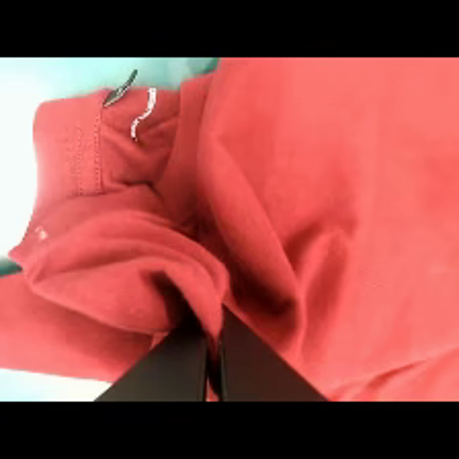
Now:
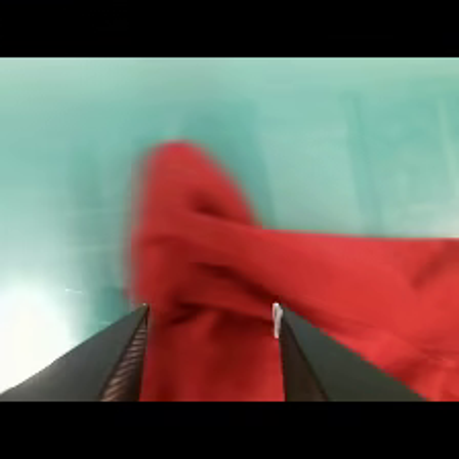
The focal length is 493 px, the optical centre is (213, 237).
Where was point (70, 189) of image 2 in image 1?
out of view
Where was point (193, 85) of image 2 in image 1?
out of view
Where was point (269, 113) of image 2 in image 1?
out of view
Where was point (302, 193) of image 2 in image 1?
out of view
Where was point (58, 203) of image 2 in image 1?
out of view
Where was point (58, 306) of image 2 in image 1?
out of view
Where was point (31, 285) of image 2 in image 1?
out of view
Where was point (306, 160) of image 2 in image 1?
out of view
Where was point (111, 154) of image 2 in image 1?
out of view
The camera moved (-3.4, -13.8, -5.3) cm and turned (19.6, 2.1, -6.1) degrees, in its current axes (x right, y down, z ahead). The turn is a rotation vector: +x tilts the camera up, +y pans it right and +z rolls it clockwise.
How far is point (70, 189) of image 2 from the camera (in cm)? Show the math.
In image 1: out of view, so can't triangulate
Depth by eye: about 30.4 cm
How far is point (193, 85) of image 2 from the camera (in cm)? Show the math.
In image 1: out of view, so can't triangulate
Depth by eye: about 32.9 cm
